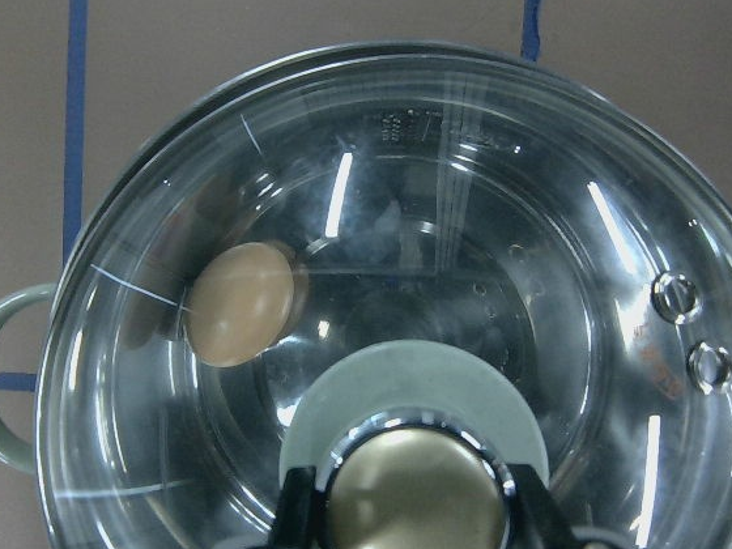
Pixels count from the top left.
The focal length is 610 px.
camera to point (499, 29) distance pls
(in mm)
322
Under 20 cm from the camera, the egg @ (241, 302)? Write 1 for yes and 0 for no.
0
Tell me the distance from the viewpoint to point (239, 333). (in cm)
26
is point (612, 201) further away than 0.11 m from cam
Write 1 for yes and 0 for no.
1
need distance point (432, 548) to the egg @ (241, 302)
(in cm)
15
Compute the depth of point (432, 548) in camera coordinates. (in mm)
136
